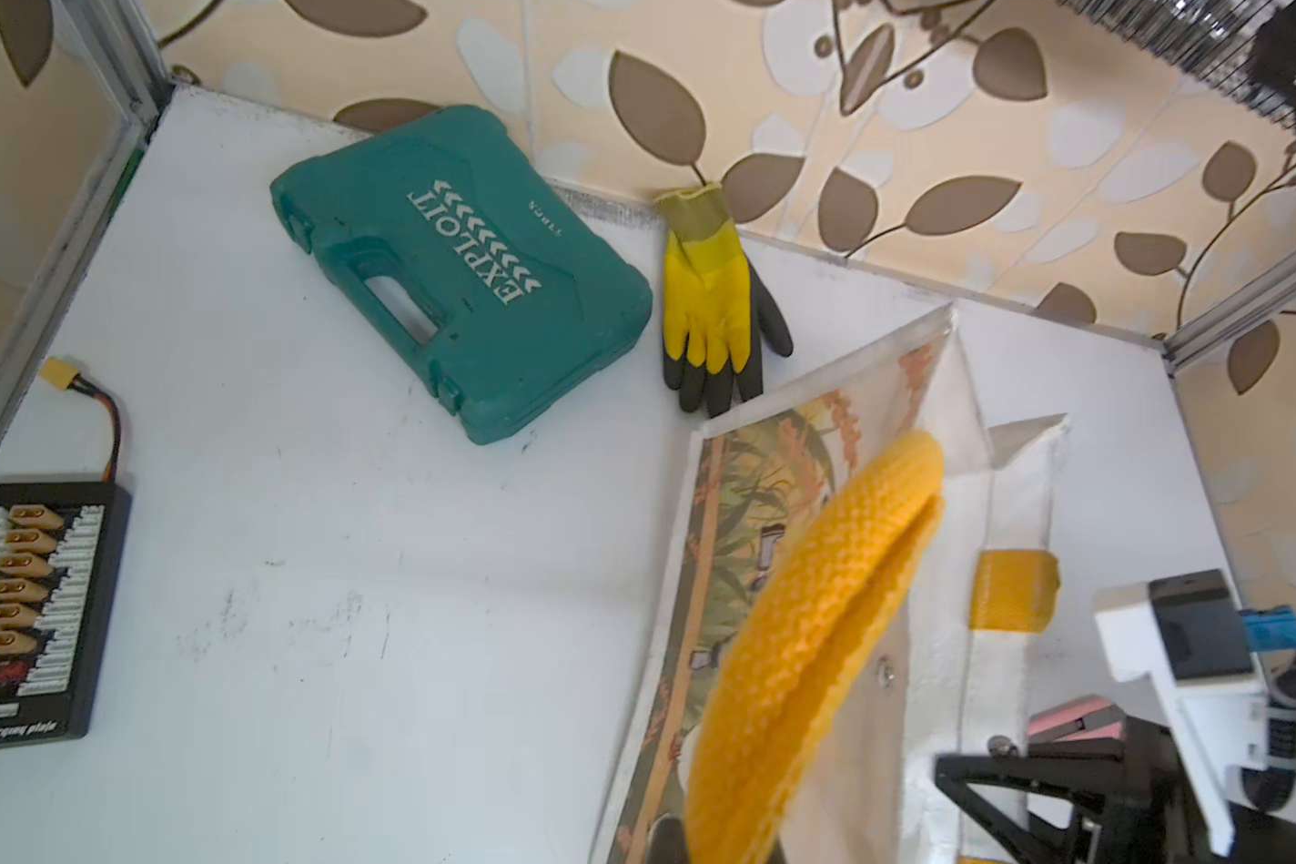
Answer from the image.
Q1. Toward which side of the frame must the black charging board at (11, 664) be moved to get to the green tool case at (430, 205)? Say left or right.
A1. Right.

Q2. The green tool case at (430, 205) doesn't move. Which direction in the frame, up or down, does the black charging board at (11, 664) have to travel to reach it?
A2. Up.

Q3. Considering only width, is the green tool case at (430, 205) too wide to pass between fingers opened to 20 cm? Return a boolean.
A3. True

